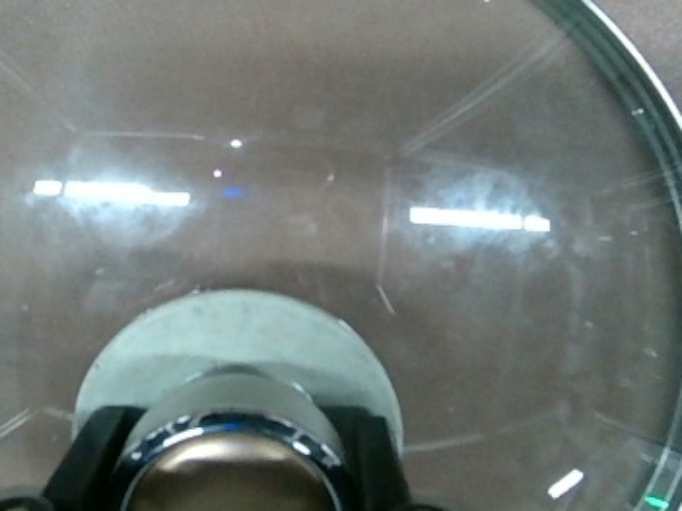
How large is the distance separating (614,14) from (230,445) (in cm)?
13.4

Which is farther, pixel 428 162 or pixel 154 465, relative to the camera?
pixel 428 162

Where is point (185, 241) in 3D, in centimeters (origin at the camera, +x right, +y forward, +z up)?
(-3.7, 17.8, 0.3)

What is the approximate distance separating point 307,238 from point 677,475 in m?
0.12

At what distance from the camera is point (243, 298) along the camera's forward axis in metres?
0.14

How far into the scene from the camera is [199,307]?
0.472 feet

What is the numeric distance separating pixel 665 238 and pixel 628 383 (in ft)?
0.13

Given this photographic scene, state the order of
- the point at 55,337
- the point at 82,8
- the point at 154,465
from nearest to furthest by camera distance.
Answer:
the point at 154,465
the point at 82,8
the point at 55,337

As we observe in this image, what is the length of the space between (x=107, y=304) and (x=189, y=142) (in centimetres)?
4.5

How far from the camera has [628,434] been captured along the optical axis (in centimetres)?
20.5

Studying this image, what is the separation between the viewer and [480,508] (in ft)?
0.69

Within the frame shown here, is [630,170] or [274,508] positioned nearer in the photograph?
[274,508]

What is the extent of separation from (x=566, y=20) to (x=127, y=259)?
0.386 ft

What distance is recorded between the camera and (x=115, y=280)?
0.18 metres

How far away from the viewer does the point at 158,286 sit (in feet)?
0.59

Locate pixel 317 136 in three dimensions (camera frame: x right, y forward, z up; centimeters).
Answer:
(-0.6, 17.5, 2.8)

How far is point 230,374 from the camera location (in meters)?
0.14

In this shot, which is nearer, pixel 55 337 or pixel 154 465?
pixel 154 465

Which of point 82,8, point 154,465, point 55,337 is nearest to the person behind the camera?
point 154,465

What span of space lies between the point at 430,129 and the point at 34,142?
3.66 inches

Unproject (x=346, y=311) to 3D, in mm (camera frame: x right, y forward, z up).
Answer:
(1, 188, -14)

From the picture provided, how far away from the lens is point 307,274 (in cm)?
18.4

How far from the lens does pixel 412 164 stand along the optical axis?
0.18m
